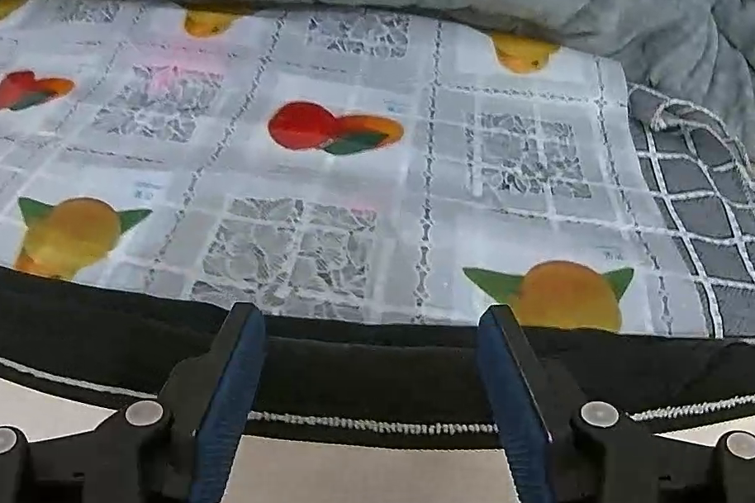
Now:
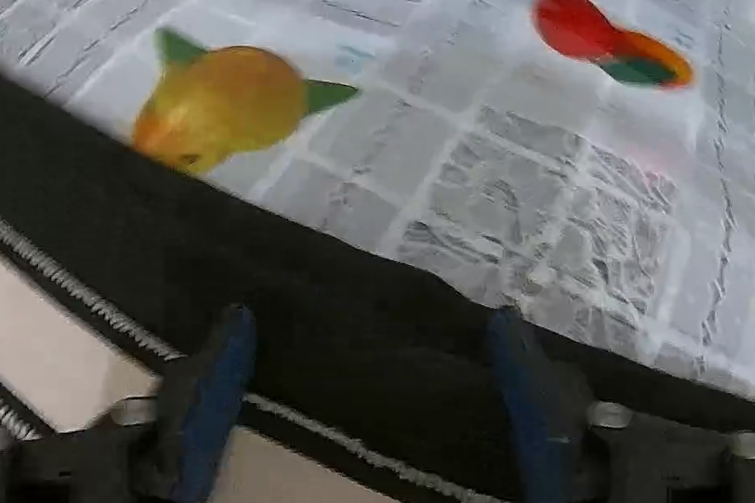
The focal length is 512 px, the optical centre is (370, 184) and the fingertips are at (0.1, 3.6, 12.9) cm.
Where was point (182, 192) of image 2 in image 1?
[60, 289]
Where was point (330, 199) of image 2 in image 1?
[143, 280]
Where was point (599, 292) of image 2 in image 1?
[326, 293]
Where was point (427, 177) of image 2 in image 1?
[201, 253]
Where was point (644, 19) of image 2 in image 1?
[362, 102]
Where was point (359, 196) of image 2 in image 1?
[160, 274]
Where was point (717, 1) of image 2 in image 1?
[428, 66]
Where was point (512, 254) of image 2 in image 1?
[263, 285]
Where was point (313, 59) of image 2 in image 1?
[121, 196]
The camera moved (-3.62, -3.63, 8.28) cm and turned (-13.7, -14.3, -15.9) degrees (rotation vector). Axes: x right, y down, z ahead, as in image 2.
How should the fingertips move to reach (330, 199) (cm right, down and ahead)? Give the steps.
Same point in image 1: (143, 280)
Lens distortion: noticeable, but triangulation still works here
Corrected for the turn = (143, 280) rotated by (13.7, 14.3, 15.9) degrees = (283, 111)
Shift in y = 111 - 199 = -88 px
Pixels from centre = 111 - 184 = -73 px
Depth = (focal length × move down - pixels from centre × move ahead) / shift = (512 × (-3.63) - (-73) × 8.28) / (-88) = (-1858.56 - (-604.44)) / (-88) = -1254.12 / (-88) = 14.3 cm
Right of the camera = (x - centre x) × depth / focal length = (330 - 370) × 14.3 / 512 = -1.1 cm
Down from the camera = (y - centre y) × depth / focal length = (199 - 184) × 14.3 / 512 = 0.4 cm
From the fingertips = (right, down, depth) - fingertips = (-1.1, 0.4, 14.3) - (0.1, 3.6, 12.9) = (-1.2, -3.2, 1.4) cm
Between the fingers? no
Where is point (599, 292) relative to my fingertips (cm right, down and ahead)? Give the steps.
Same point in image 1: (326, 293)
Lens distortion: too large to triangulate
Depth ≈ 13.6 cm
Right of the camera ≈ 6.6 cm
Down from the camera ≈ 3.1 cm
From the fingertips = (right, down, depth) - fingertips = (6.6, 3.1, 13.6) - (0.1, 3.6, 12.9) = (6.5, -0.5, 0.7) cm
Between the fingers? no
